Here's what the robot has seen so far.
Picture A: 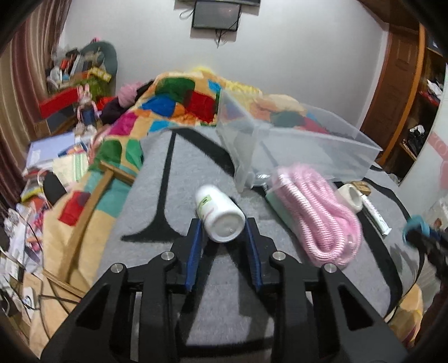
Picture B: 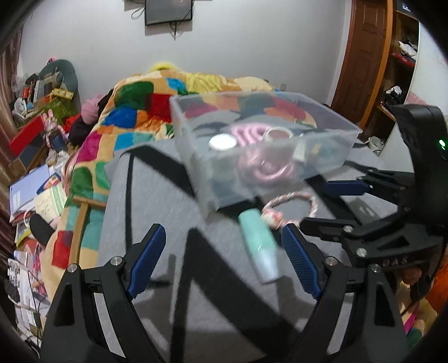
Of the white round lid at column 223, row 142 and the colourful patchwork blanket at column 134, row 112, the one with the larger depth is the colourful patchwork blanket.
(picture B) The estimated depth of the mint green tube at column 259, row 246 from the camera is fourteen centimetres.
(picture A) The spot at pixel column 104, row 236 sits twenty-two centimetres from the camera.
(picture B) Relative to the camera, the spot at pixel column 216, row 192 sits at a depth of sixteen centimetres.
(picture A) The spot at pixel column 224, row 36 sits one hundred fifteen centimetres from the camera.
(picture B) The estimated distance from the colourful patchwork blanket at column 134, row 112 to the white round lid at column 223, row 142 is fifty-one centimetres.
